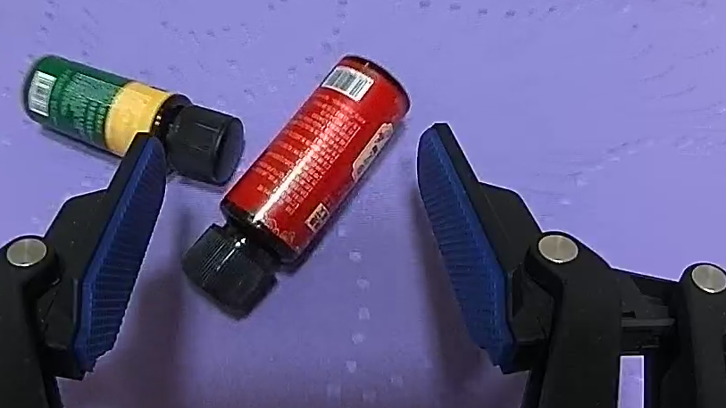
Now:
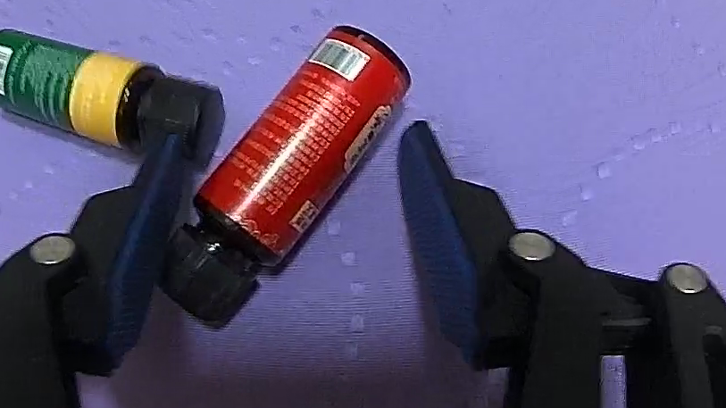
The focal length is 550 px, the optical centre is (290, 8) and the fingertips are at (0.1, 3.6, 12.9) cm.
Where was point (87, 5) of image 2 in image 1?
[119, 38]
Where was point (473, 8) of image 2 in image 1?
[467, 40]
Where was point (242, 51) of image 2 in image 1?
[261, 80]
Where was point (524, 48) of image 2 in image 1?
[512, 74]
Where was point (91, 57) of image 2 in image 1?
[126, 86]
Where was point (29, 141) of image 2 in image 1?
[67, 158]
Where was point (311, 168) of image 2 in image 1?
[324, 176]
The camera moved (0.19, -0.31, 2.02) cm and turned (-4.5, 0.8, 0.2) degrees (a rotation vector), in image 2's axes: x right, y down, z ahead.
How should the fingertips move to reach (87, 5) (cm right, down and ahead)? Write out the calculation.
Match in image 1: (119, 38)
Lens distortion: too large to triangulate
Depth by eye: about 17.6 cm
Right of the camera: about -6.9 cm
Down from the camera: about -0.1 cm
From the fingertips = (right, down, depth) - fingertips = (-6.9, -0.1, 17.6) - (0.1, 3.6, 12.9) = (-7.0, -3.7, 4.7) cm
Would closing now pinch that exact spot? no
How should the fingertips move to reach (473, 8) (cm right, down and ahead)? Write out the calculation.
Match in image 1: (467, 40)
Lens distortion: small
Corrected for the turn = (467, 40) rotated by (4.5, -0.8, -0.2) degrees = (458, -4)
Parallax in x = 458 - 473 = -15 px
Pixels from centre = 458 - 290 = 168 px
Depth = (focal length * move right - pixels from centre * move ahead) / parallax = (550 * 0.19 - 168 * 2.02) / (-15) = (104.5 - 339.36) / (-15) = -234.86 / (-15) = 15.7 cm
Right of the camera: about 5.4 cm
Down from the camera: about 0.0 cm
From the fingertips = (right, down, depth) - fingertips = (5.4, 0.0, 15.7) - (0.1, 3.6, 12.9) = (5.3, -3.6, 2.8) cm
Would closing now pinch that exact spot? no
